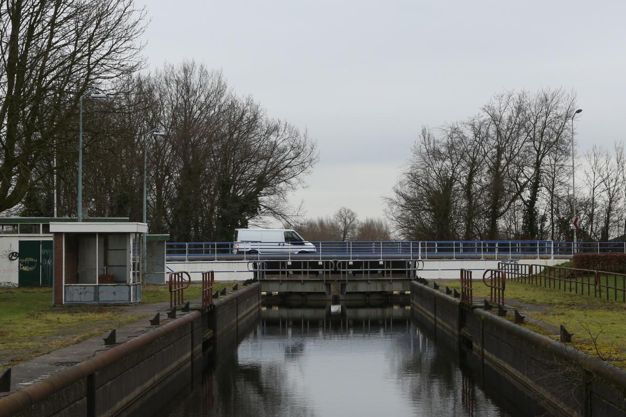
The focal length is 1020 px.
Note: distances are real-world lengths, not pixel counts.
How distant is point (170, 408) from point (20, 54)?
16.5 meters

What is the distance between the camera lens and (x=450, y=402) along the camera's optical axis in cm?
2035

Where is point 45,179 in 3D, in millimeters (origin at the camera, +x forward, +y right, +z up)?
(33441, -8750, 953)

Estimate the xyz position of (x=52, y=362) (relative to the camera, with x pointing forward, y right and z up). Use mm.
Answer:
(15606, -3953, -2337)

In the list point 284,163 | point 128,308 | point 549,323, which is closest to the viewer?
point 549,323

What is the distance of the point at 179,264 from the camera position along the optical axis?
180 ft

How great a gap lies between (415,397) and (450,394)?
860 mm

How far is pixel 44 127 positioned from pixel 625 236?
49337mm

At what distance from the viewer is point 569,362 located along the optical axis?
16.1 m

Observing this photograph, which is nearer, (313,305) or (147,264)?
(147,264)

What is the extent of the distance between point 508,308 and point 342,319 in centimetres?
1578

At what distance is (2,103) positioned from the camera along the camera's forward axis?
3147cm

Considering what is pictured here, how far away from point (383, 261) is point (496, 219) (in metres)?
19.2

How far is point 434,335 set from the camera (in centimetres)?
3481

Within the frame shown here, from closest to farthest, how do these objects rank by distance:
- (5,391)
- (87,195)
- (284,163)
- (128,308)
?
(5,391) < (128,308) < (87,195) < (284,163)

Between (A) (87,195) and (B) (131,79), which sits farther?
(A) (87,195)

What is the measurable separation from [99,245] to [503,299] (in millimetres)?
12086

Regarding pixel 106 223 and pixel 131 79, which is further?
pixel 131 79

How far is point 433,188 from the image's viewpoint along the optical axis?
70.8 metres

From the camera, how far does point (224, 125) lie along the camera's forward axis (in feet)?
220

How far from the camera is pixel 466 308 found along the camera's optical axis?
29814mm

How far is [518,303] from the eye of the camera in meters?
30.2

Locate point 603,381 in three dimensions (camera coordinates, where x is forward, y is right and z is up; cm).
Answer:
(1455, 415, -248)
